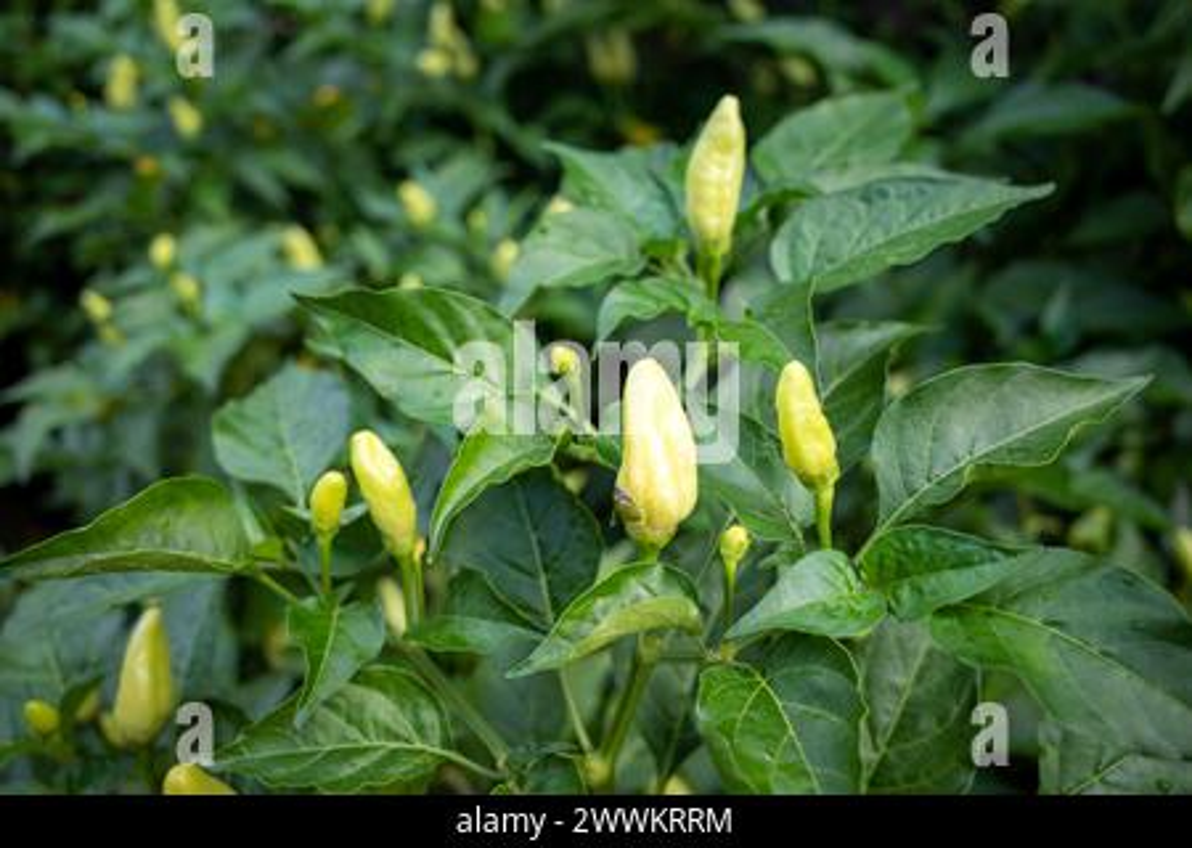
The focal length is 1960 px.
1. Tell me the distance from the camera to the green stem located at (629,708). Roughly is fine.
42 cm.
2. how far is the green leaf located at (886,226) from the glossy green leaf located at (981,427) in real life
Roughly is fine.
6 cm.
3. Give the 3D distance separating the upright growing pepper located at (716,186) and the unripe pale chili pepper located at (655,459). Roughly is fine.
9 cm.
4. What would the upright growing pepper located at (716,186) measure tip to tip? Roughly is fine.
4 cm.
